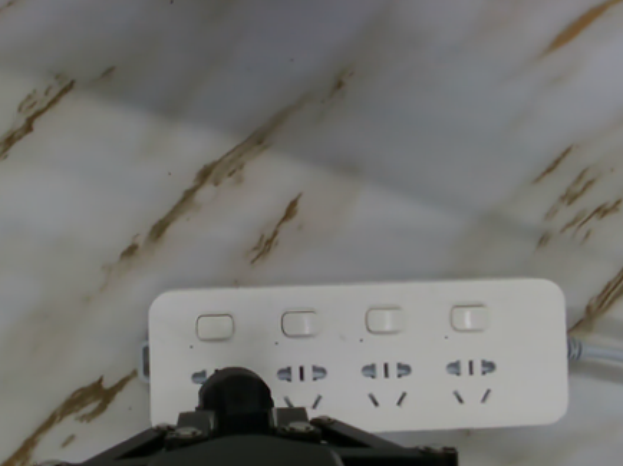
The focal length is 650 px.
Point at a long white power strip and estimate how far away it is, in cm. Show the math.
Pixel: (402, 356)
Endpoints: (150, 364), (566, 351)
Size in the image = √((566 - 150)² + (364 - 351)²) = 416 px
Real size ≈ 20.3 cm
Distance = focal length · real size / size in the image = 650 · 20.3 / 416 = 31.7 cm
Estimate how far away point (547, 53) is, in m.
0.35
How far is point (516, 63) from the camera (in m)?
0.35
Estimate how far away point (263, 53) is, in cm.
34.4
